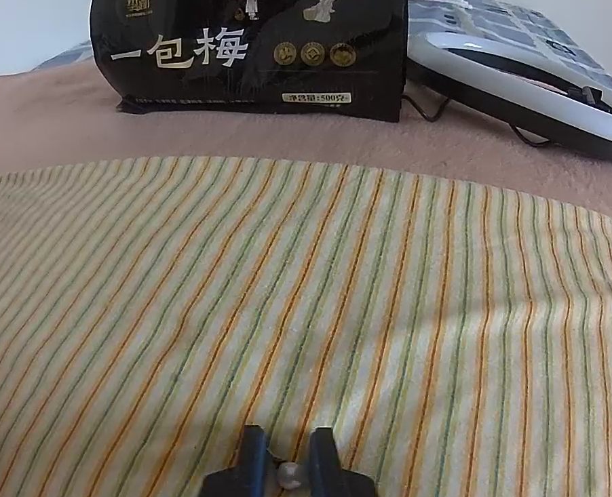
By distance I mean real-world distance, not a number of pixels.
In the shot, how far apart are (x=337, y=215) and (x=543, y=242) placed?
0.333ft

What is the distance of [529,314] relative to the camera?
0.484 ft

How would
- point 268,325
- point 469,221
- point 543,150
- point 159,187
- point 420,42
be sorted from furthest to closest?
point 420,42 → point 543,150 → point 159,187 → point 469,221 → point 268,325

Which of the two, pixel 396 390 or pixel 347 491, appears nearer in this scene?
pixel 347 491

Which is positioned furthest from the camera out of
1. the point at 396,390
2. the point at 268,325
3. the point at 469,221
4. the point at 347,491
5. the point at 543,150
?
the point at 543,150

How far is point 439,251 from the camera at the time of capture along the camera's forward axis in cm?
17.4

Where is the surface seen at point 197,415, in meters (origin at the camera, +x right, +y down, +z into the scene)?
(-0.035, 0.053, 0.122)

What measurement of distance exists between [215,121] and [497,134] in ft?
0.652

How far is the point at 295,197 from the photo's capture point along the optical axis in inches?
8.00

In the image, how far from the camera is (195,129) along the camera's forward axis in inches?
10.85

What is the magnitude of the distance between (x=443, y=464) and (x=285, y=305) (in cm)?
8.0

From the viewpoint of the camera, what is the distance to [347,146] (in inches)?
9.90

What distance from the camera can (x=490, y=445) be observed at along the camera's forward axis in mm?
112

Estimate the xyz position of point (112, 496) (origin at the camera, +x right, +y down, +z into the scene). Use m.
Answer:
(-0.059, 0.074, 0.101)

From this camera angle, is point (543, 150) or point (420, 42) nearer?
point (543, 150)

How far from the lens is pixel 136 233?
0.622ft

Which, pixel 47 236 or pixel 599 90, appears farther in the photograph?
pixel 599 90

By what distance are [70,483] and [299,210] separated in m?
0.149

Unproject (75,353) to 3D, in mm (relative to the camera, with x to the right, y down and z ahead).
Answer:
(-89, 38, 140)

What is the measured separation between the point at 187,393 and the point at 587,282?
0.577 ft

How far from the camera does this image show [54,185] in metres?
0.232

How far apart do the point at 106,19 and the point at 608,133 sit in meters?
0.378

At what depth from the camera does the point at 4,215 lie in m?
0.217
